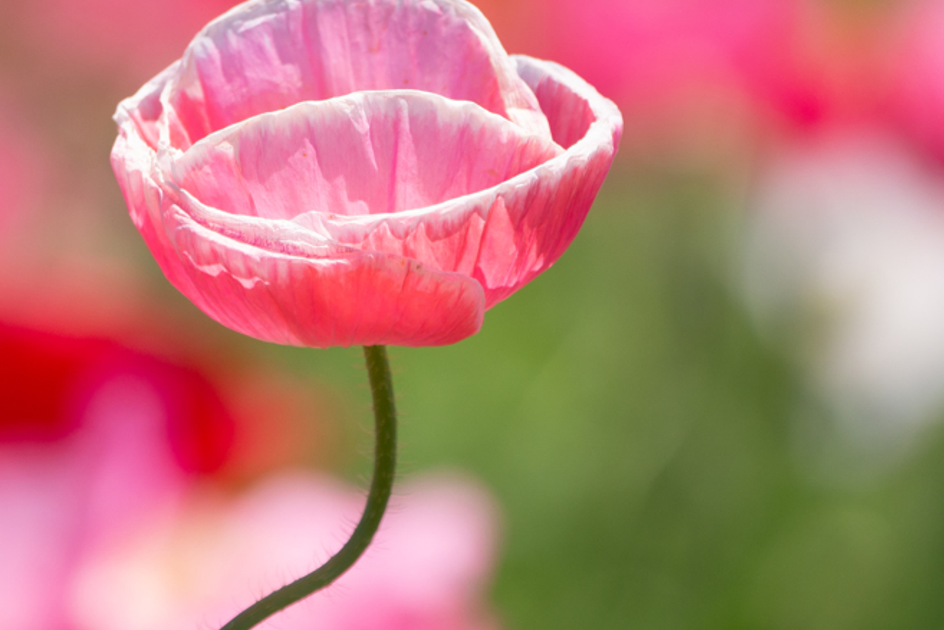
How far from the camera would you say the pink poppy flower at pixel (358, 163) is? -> Approx. 27.2 centimeters
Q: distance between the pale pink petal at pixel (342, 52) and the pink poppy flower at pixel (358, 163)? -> Approx. 1.9 centimeters
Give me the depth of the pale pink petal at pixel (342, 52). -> Approx. 28.5 centimeters
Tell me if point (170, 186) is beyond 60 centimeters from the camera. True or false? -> False
